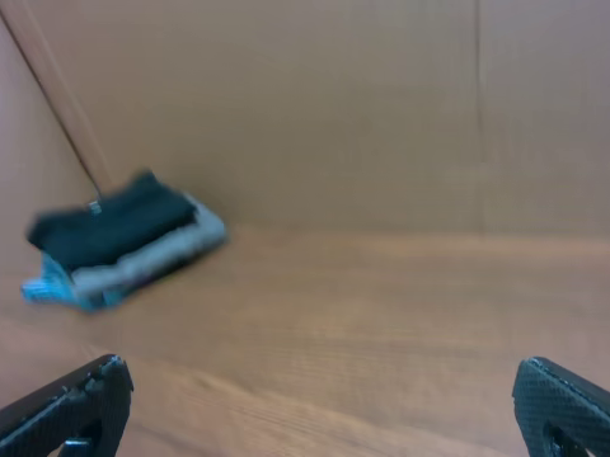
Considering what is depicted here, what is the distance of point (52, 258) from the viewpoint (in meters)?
0.647

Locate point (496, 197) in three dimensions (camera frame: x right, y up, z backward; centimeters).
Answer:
(27.6, 4.5, -58.2)

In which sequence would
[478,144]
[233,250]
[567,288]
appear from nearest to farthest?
[567,288], [478,144], [233,250]

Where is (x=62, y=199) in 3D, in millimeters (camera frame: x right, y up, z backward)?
(-572, 68, -995)

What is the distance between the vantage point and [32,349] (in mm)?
578

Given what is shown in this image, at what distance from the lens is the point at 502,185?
57.1cm

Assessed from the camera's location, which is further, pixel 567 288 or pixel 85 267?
pixel 85 267

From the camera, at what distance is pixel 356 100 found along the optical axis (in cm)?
61.6

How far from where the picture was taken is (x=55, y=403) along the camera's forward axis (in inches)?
2.82

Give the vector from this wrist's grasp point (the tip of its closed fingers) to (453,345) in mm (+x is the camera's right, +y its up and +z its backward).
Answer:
(147, -85, -318)

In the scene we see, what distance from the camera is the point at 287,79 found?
65.1cm

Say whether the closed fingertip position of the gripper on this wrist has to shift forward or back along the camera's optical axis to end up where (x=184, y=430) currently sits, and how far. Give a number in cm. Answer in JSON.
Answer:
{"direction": "forward", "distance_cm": 29.3}

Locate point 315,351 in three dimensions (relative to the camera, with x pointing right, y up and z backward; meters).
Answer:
(0.012, -0.134, -0.452)

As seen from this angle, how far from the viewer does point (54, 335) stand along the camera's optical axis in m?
0.603

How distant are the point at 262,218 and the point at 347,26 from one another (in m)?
0.391

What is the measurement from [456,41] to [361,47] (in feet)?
0.426

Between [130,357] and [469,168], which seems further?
[469,168]

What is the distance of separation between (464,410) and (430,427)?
34mm

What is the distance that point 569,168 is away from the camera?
51.8cm

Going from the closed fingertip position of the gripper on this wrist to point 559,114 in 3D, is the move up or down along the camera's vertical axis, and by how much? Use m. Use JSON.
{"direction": "up", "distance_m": 0.176}

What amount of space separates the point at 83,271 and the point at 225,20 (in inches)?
17.60

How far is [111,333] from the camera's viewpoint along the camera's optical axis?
22.68 inches

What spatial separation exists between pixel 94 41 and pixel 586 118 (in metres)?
0.843

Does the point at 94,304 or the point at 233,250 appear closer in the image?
the point at 94,304

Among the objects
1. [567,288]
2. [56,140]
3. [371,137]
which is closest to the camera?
[567,288]

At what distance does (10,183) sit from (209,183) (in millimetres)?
443

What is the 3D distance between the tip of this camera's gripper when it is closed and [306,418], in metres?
0.308
